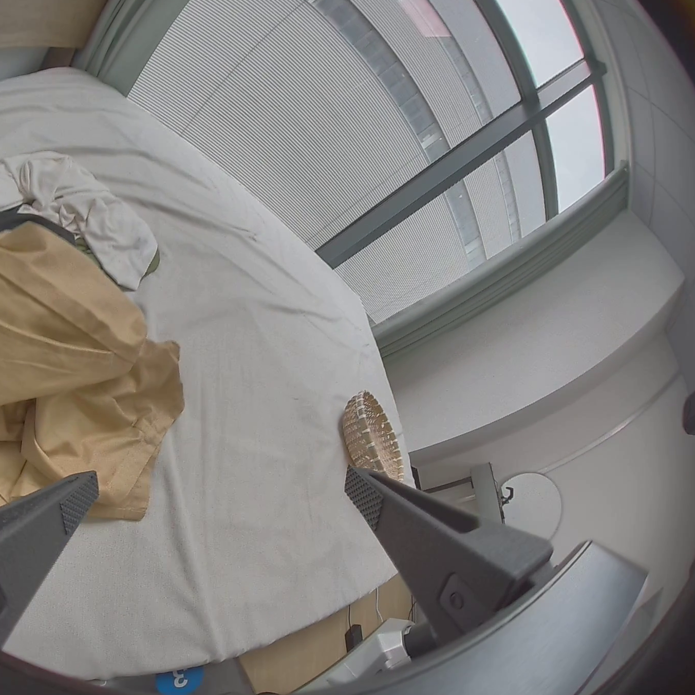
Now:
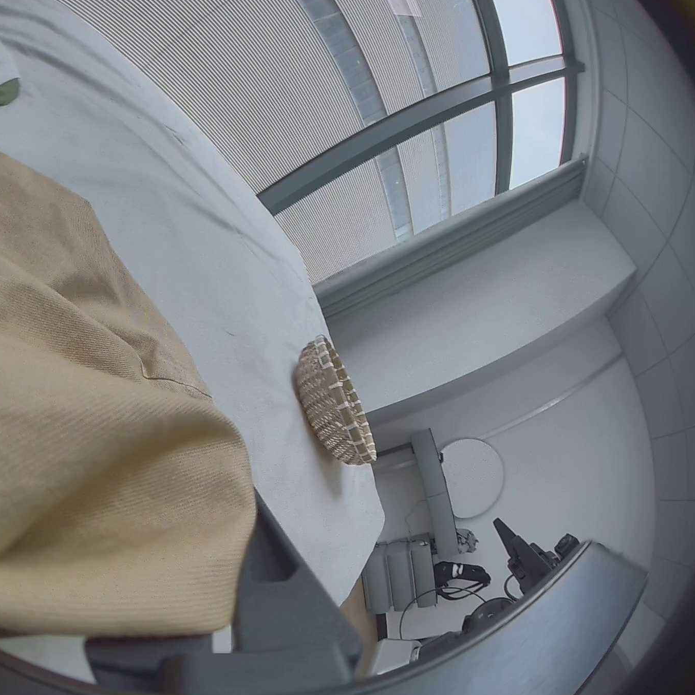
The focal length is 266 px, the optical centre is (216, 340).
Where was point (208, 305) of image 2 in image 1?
[281, 382]
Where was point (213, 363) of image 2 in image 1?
[283, 419]
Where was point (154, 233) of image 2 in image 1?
[248, 342]
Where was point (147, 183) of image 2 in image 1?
[240, 301]
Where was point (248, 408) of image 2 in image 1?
[303, 445]
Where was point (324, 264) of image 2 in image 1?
[384, 306]
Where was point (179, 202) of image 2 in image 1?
[260, 307]
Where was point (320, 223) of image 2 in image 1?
[377, 271]
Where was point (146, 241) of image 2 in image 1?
[245, 349]
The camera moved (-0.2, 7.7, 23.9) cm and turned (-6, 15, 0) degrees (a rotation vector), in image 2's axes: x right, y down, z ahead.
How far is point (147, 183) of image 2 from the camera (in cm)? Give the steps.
Same point in image 1: (240, 301)
Lens distortion: too large to triangulate
Depth by eye: about 34.6 cm
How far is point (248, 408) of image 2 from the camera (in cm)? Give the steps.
Same point in image 1: (303, 445)
Lens distortion: too large to triangulate
Depth by eye: about 32.4 cm
